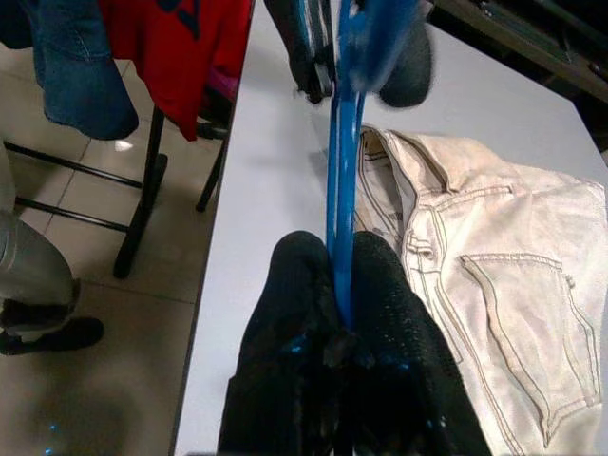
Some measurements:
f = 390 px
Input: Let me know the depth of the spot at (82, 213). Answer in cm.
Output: 95.8
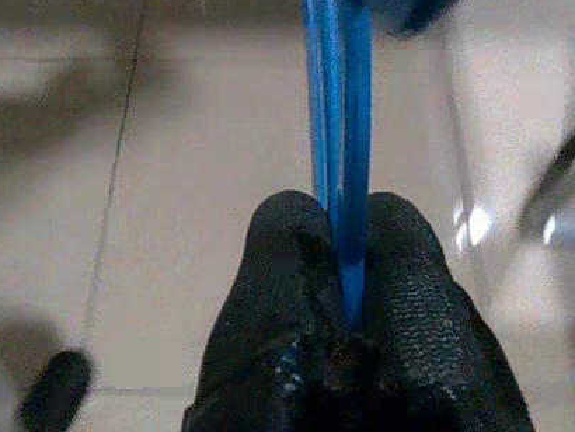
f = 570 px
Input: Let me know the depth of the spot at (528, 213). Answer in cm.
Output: 85.6
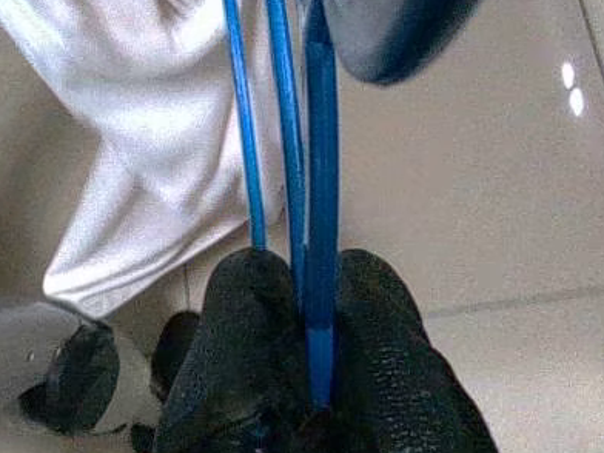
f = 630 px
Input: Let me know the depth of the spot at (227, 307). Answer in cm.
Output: 7.4
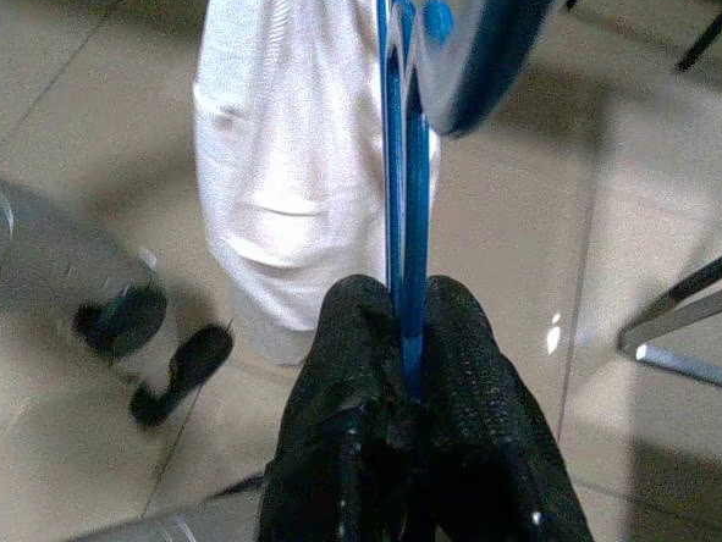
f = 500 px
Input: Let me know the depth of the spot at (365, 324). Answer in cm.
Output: 7.3
